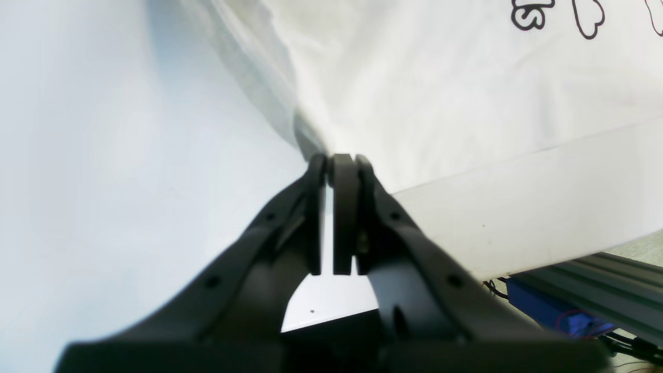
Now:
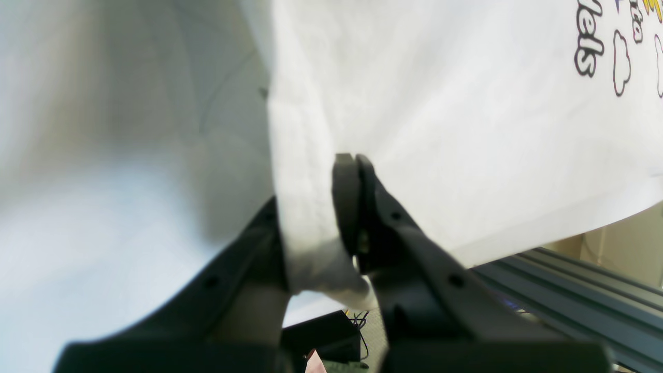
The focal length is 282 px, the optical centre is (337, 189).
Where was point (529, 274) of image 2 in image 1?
[611, 287]
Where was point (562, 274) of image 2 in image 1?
[646, 284]
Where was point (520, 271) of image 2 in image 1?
[602, 285]
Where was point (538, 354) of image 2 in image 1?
on the gripper
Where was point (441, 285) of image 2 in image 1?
on the gripper
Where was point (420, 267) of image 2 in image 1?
on the gripper
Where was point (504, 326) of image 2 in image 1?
on the gripper
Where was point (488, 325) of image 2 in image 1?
on the gripper
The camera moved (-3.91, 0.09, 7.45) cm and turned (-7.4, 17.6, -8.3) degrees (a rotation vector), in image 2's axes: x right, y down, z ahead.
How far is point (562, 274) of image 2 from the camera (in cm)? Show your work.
Same point in image 1: (646, 284)
Lens distortion: too large to triangulate
Depth by eye ~ 29.2 cm
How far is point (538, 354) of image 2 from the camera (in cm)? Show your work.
Same point in image 1: it moves with the camera, so can't triangulate
Depth by eye ~ 4.0 cm
